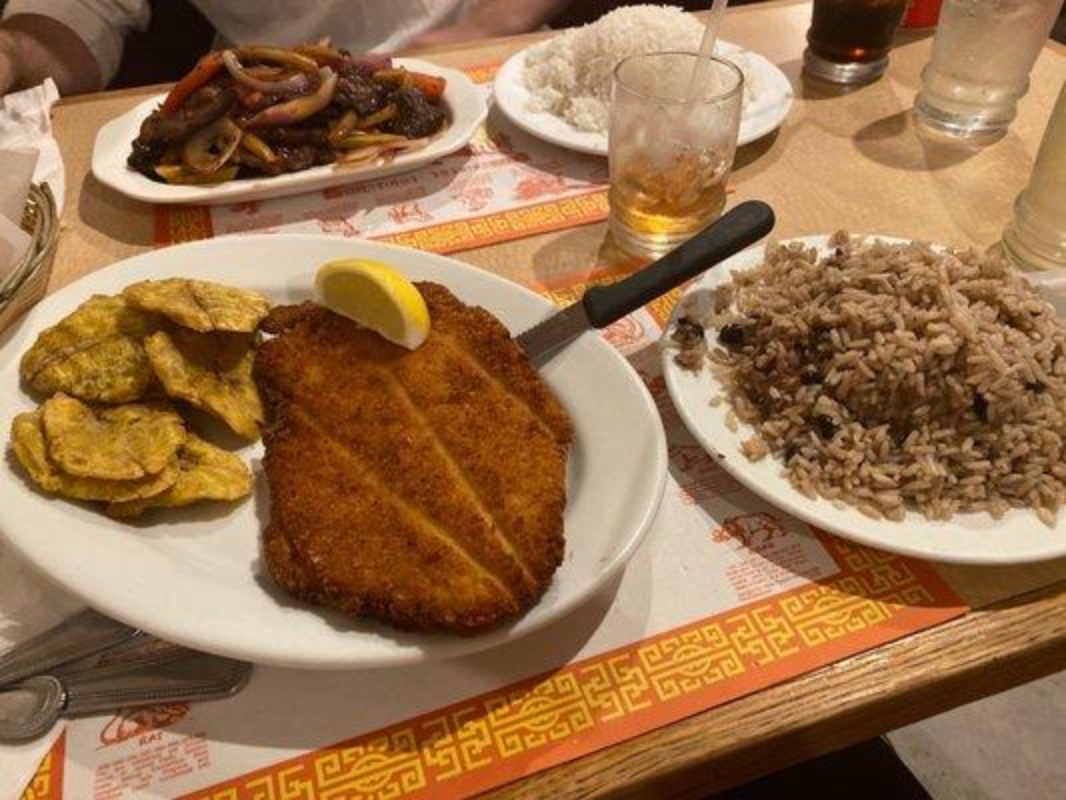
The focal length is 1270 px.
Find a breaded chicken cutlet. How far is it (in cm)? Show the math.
Location: (411, 467)
Edges: (287, 307), (519, 611)
Apparent size = √((519 - 287)² + (611 - 307)²) = 382 px
Actual size ≈ 16.5 cm
Distance from the camera = focal length × actual size / apparent size = 1270 × 16.5 / 382 = 54.9 cm
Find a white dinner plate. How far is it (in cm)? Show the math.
Location: (823, 513)
Edges: (663, 353), (1039, 561)
Apparent size = √((1039 - 663)² + (561 - 353)²) = 430 px
Actual size ≈ 18.5 cm
Distance from the camera = focal length × actual size / apparent size = 1270 × 18.5 / 430 = 54.6 cm
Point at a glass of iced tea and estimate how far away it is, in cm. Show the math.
Location: (671, 147)
Edges: (649, 255), (689, 53)
Apparent size = √((689 - 649)² + (255 - 53)²) = 206 px
Actual size ≈ 11.8 cm
Distance from the camera = focal length × actual size / apparent size = 1270 × 11.8 / 206 = 72.7 cm
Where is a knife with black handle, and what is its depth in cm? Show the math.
Location: (649, 281)
Edges: (523, 349), (773, 211)
Apparent size = √((773 - 523)² + (349 - 211)²) = 286 px
Actual size ≈ 14.0 cm
Distance from the camera = focal length × actual size / apparent size = 1270 × 14.0 / 286 = 62.2 cm
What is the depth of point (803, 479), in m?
0.566
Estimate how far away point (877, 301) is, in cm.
60.1
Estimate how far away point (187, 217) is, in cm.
78.0
